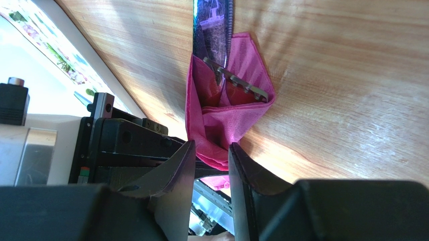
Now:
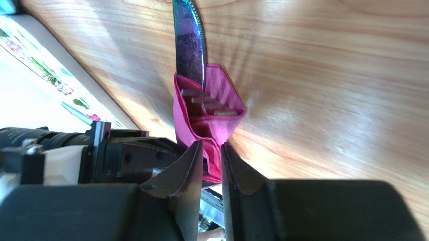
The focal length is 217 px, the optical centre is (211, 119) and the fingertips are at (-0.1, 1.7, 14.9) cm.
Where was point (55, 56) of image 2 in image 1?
[71, 42]
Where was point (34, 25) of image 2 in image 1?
[52, 8]
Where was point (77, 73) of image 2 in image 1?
[92, 61]
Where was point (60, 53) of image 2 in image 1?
[76, 39]
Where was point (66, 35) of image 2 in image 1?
[84, 18]
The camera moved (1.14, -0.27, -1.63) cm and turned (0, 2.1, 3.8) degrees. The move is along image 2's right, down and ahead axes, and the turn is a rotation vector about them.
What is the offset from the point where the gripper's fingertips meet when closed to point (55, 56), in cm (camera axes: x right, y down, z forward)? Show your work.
Match in image 1: (71, 42)
Lens distortion: small
With the camera's turn undone = (71, 42) rotated by (0, -2.1, -3.8) degrees = (54, 50)
Shift in y = 50 - 56 = -6 px, too small to triangulate
Depth by eye: about 22.8 cm
Right of the camera: about -16.7 cm
Down from the camera: about -6.8 cm
From the fingertips = (right, down, depth) - fingertips = (-16.7, -6.8, 22.8) - (-0.1, 1.7, 14.9) = (-16.6, -8.5, 7.9) cm
Would closing now pinch that exact spot? no
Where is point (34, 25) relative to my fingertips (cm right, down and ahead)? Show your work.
Match in image 1: (52, 8)
Lens distortion: small
With the camera's turn undone = (52, 8) rotated by (0, -2.1, -3.8) degrees = (32, 16)
Shift in y = 16 - 25 = -9 px, too small to triangulate
Depth by eye: about 21.3 cm
Right of the camera: about -17.7 cm
Down from the camera: about -9.4 cm
From the fingertips = (right, down, depth) - fingertips = (-17.7, -9.4, 21.3) - (-0.1, 1.7, 14.9) = (-17.6, -11.1, 6.4) cm
Would closing now pinch that exact spot? no
